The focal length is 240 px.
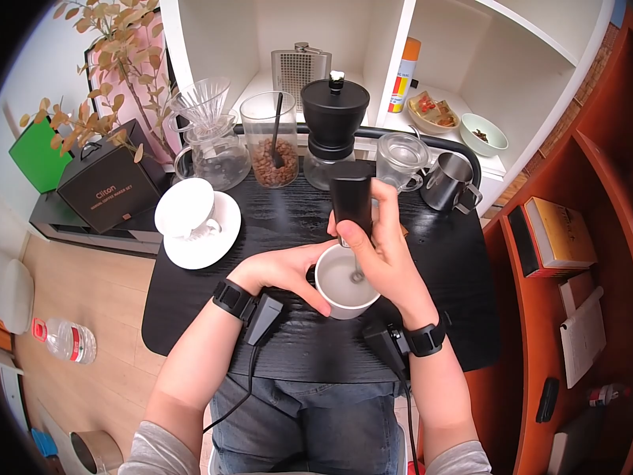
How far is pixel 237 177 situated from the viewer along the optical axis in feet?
1.44

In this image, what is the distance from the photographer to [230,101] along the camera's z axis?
0.51 m

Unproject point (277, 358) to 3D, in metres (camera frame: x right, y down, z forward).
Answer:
(-0.056, 0.161, 0.296)

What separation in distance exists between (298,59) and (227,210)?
0.32 m

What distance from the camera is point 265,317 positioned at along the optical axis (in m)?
0.28

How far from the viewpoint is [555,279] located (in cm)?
39.7

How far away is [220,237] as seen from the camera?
0.36m

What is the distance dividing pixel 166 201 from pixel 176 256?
0.09m

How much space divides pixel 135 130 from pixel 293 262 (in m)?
0.77

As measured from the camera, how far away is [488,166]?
0.45 metres

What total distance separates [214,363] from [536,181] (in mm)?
700

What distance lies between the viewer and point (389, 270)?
8.40 inches

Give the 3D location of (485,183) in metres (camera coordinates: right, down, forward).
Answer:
(0.413, -0.138, 0.486)

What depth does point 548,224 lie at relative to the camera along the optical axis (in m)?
0.36

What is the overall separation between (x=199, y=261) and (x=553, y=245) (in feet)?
2.27

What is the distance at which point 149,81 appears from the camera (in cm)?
46.0

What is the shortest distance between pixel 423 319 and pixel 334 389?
264 millimetres

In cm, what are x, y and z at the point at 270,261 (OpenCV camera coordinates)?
(-5.4, 2.8, 28.5)
